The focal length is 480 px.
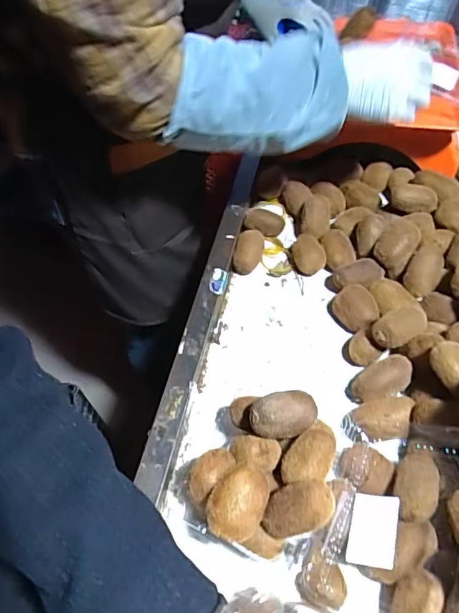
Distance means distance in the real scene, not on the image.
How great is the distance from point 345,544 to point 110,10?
490 millimetres

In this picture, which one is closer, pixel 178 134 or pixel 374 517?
pixel 374 517

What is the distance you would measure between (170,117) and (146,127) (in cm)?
2.6

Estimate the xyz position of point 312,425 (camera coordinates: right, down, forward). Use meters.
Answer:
(0.079, 0.114, 0.458)

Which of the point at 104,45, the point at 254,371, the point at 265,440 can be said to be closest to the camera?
the point at 104,45

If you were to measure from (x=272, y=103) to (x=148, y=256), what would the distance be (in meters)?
0.295

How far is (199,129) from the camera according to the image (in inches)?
18.51

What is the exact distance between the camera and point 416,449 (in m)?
0.449

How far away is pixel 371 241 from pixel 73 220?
0.411 metres

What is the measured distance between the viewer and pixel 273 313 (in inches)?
24.06

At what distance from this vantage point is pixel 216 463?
0.441m

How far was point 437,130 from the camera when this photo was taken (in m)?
0.628

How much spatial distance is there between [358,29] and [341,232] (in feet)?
1.154

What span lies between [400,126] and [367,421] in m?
0.378

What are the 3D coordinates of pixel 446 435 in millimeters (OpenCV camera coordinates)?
(192, 114, 422)

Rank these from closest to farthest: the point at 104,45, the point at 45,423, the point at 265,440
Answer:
the point at 45,423
the point at 104,45
the point at 265,440

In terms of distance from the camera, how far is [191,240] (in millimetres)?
751

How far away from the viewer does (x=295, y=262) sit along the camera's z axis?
63.4 centimetres

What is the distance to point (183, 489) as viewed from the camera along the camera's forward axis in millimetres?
444

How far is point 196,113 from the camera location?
457 mm

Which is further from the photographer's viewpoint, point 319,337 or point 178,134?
point 319,337

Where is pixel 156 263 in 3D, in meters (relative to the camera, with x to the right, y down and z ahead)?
(-0.110, -0.064, 0.717)

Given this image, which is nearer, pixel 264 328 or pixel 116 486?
pixel 116 486
